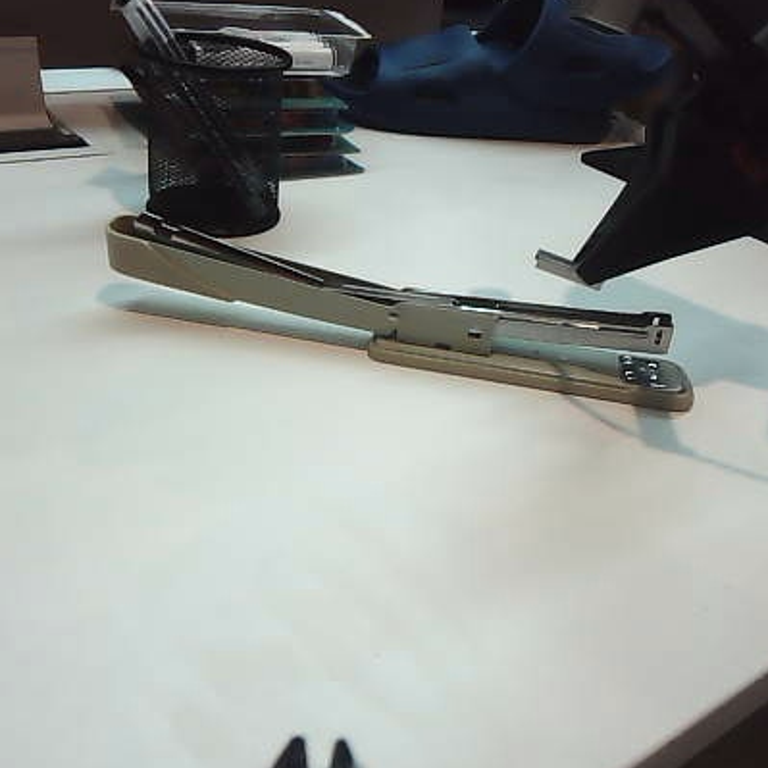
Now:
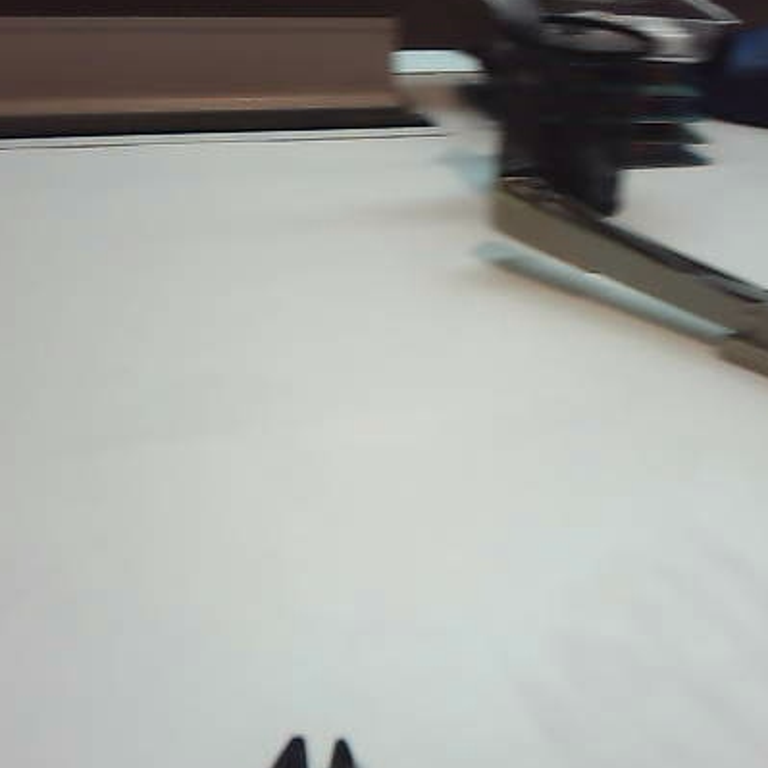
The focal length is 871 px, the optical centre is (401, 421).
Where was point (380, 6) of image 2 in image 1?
[15, 23]
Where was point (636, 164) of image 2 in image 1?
[290, 176]
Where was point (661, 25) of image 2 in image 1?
[304, 41]
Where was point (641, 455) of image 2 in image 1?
[301, 457]
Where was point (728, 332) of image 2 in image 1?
[372, 334]
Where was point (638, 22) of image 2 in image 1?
[280, 37]
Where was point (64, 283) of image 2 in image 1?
out of view
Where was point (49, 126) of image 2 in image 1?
out of view
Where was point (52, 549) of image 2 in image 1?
out of view
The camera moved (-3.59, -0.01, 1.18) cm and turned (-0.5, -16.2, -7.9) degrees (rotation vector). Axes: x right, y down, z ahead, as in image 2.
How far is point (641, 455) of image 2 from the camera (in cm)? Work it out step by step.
In image 1: (301, 457)
Lens distortion: small
Without the rotation = (301, 457) rotated by (0.5, 16.2, 7.9) degrees = (545, 453)
Disparity in x = 545 - 641 = -96 px
Pixels from centre = 545 - 401 = 144 px
Depth = (focal length * move right - pixels from centre * move ahead) / disparity = (871 * (-3.59) - 144 * 1.18) / (-96) = (-3126.89 - 169.92) / (-96) = -3296.81 / (-96) = 34.3 cm
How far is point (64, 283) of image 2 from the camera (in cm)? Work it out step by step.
In image 1: out of view, so can't triangulate
Depth by eye: about 42.4 cm
